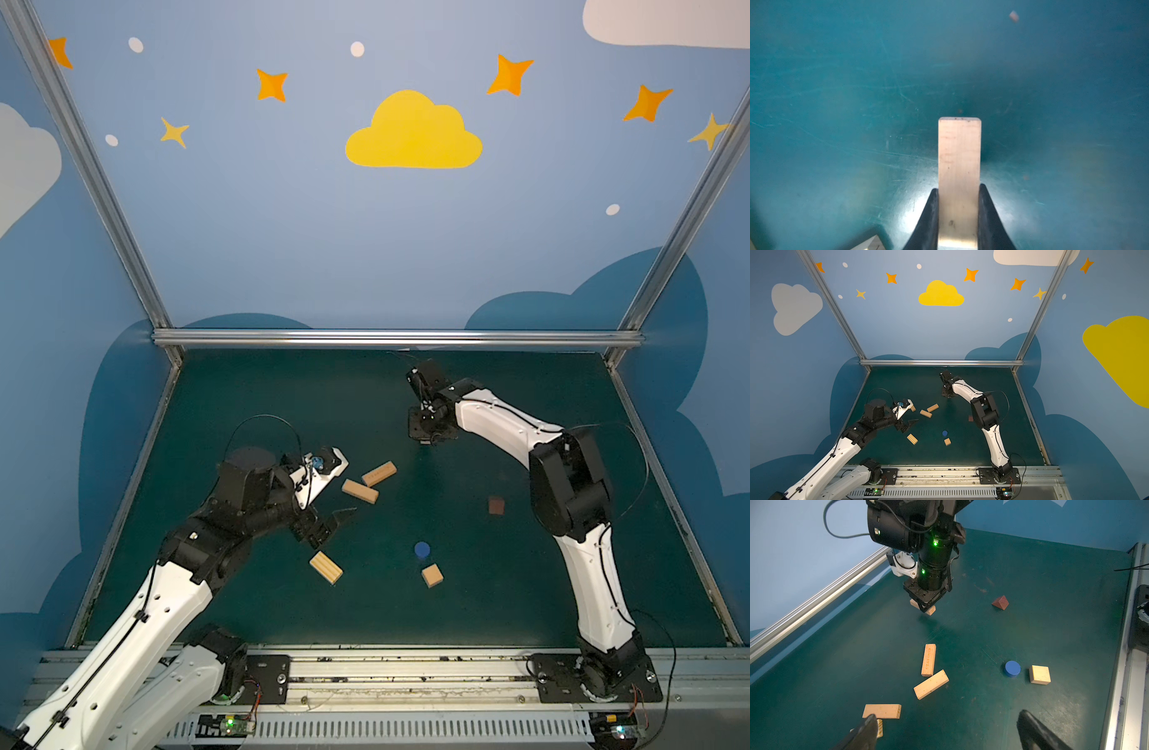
In the photo, does the tan bar seen at (881, 711) appear to the left of the hand?
=> yep
What advance is still needed to bring the fingertips level with the tan bar seen at (881, 711), in inches? Answer in a sentence.
=> Along the tool axis, the tan bar seen at (881, 711) sits beyond the tool tip by 5.4 in.
